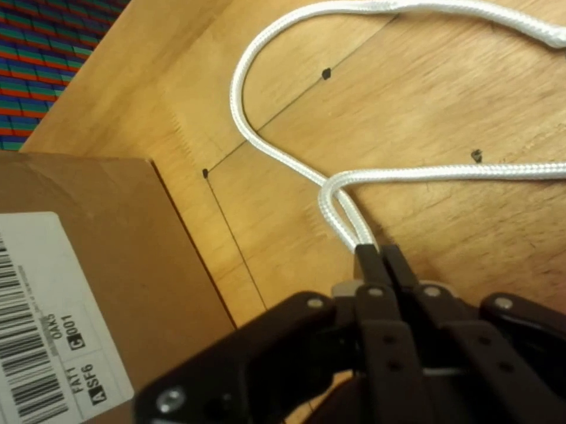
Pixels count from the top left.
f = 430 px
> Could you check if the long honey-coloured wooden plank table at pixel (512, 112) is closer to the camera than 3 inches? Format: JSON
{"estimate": false}
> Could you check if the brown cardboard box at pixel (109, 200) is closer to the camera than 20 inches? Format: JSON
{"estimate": true}
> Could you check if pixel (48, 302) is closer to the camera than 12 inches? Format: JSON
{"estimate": true}
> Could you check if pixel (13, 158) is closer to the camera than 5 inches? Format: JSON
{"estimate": false}
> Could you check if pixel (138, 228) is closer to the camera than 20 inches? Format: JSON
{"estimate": true}
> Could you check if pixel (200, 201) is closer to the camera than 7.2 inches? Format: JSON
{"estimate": false}
